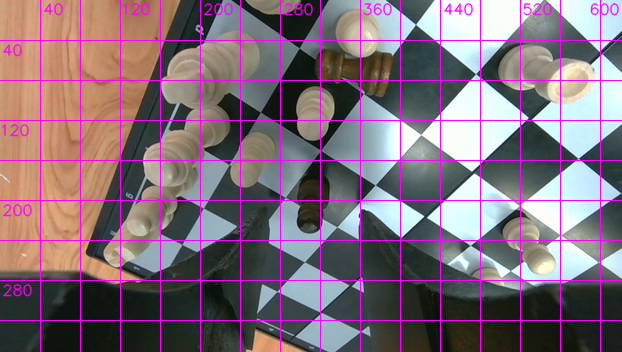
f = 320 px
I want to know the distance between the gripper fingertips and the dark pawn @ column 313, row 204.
12 millimeters

